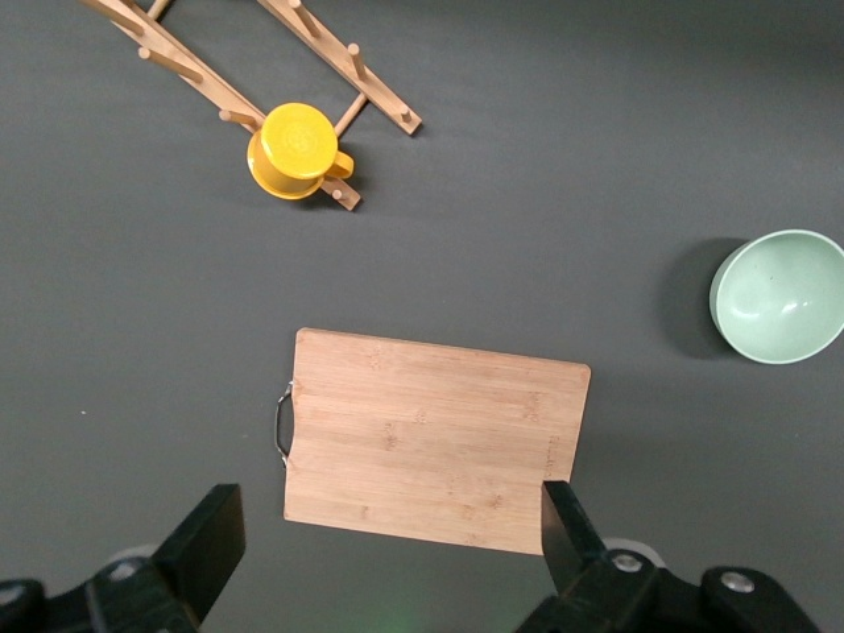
Give me the width of the wooden cutting board seen at 431,442, please. 32.6 cm
